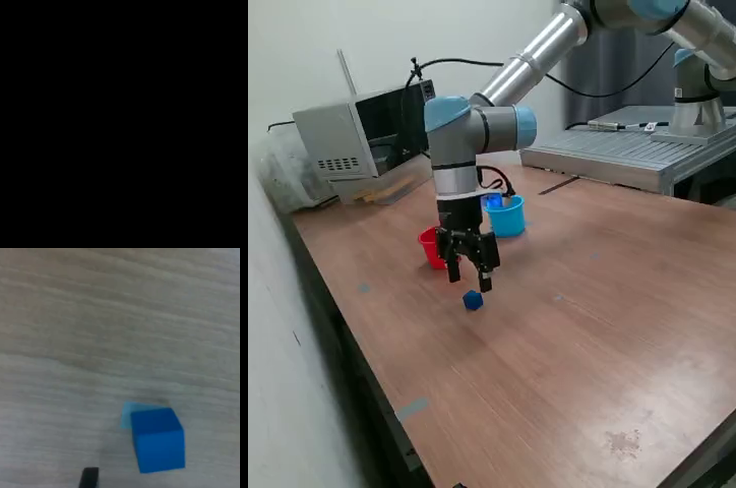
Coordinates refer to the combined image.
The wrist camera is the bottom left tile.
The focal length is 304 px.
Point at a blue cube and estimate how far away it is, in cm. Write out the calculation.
Position in the image: (157, 440)
Edge pixels: (154, 407), (162, 470)
Span in pixels = sqrt((162 - 154)**2 + (470 - 407)**2) = 64 px
True span ~ 3.7 cm
Distance from the camera = focal length * true span / span in pixels = 304 * 3.7 / 64 = 17.6 cm
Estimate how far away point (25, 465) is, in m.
0.19
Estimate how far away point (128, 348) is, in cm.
17.1
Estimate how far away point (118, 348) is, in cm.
17.0
